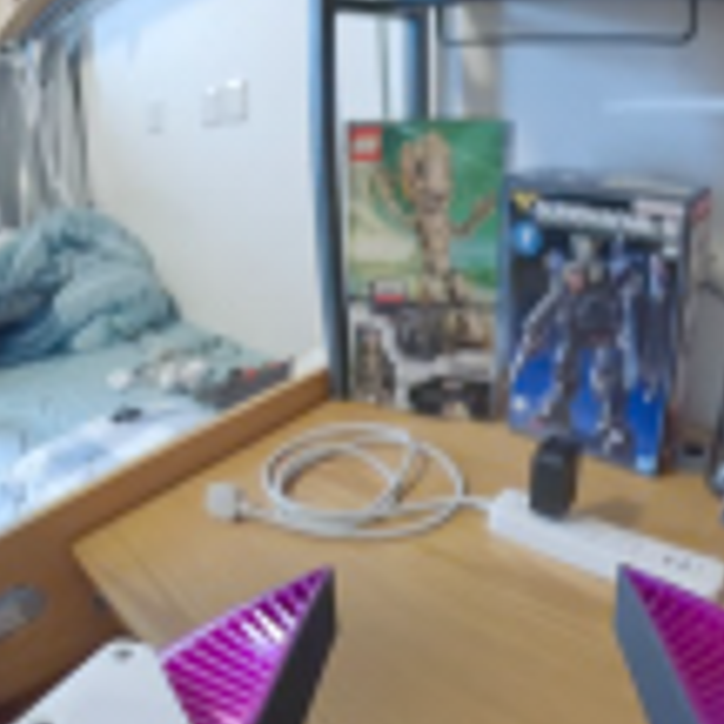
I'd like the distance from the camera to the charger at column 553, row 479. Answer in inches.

18.6 in

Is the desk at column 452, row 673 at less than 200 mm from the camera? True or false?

false

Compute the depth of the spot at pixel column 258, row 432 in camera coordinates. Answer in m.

0.718 m

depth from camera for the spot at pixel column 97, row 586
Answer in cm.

49.9 cm

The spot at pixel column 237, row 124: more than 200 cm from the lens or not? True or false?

false

